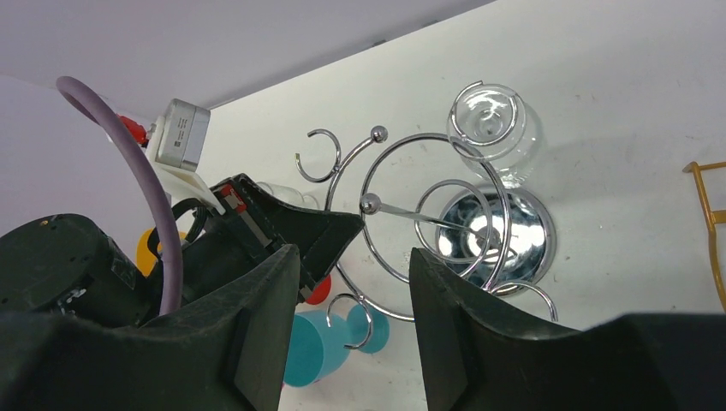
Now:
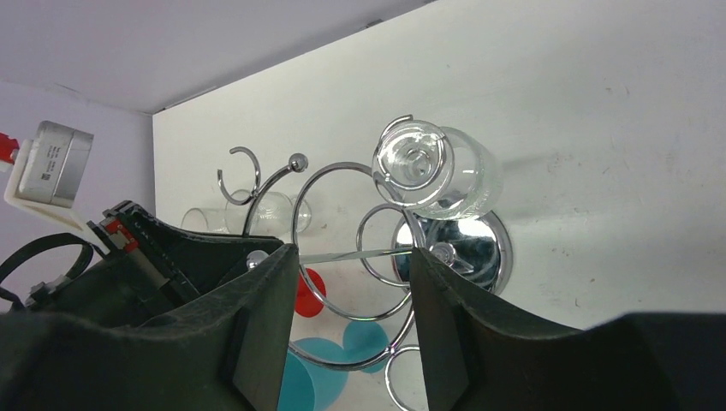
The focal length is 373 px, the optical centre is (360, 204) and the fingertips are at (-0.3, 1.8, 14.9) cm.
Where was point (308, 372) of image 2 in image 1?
[318, 332]
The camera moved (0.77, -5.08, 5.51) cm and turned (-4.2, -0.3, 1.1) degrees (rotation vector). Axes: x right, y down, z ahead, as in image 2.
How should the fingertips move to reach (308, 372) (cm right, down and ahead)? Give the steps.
Match in image 1: (318, 332)
Lens distortion: small
Corrected for the turn = (318, 332) rotated by (4.2, 0.3, -1.1) degrees = (323, 303)
Parallax in y = 303 - 372 = -69 px
Pixels from centre = 303 - 204 = 99 px
Depth = (focal length × move down - pixels from centre × move ahead) / parallax = (373 × (-5.08) - 99 × 5.51) / (-69) = (-1894.84 - 545.49) / (-69) = -2440.33 / (-69) = 35.4 cm
Right of the camera = (x - centre x) × depth / focal length = (308 - 360) × 35.4 / 373 = -4.9 cm
Down from the camera = (y - centre y) × depth / focal length = (372 - 204) × 35.4 / 373 = 15.9 cm
Offset = (right, down, depth) - fingertips = (-4.9, 15.9, 35.4) - (-0.3, 1.8, 14.9) = (-4.6, 14.1, 20.5) cm
Between the fingers? no
